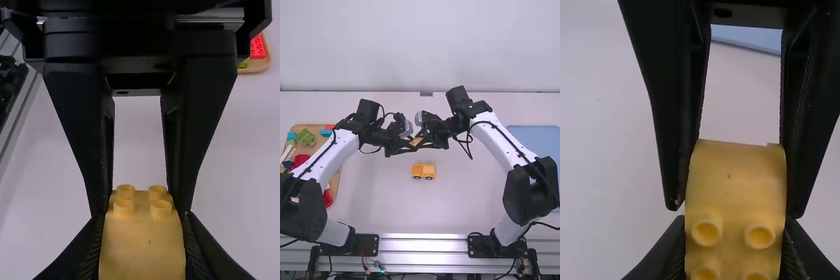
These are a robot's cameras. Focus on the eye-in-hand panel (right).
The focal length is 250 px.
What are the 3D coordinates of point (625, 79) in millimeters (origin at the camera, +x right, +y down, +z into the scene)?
(-118, -98, 413)

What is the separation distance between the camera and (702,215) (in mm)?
77

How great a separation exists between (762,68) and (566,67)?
0.329 metres

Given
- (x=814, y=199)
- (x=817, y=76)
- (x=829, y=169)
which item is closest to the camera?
(x=817, y=76)

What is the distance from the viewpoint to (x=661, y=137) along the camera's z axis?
6.8cm

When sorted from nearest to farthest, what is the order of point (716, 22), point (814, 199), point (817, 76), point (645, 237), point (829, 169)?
point (817, 76) → point (716, 22) → point (645, 237) → point (814, 199) → point (829, 169)

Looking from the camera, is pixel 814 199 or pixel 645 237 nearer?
pixel 645 237

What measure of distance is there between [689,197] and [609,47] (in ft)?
1.449

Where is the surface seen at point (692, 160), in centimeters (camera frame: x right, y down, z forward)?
(-0.2, 0.7, 8.1)

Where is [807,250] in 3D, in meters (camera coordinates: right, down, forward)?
(0.028, 0.029, 0.062)

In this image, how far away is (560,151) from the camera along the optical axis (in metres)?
0.338

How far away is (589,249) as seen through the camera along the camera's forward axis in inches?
10.85

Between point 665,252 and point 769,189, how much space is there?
0.035 meters

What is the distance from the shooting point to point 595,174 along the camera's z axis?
32.2cm

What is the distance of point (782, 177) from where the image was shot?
0.076 m

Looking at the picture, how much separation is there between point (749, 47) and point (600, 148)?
32.5 centimetres

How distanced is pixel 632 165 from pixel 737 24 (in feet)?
0.848

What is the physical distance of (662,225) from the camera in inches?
11.46

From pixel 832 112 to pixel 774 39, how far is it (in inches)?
18.70

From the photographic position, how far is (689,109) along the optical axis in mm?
71

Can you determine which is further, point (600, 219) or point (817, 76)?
point (600, 219)

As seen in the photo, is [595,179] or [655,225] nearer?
[655,225]

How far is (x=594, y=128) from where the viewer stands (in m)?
0.359
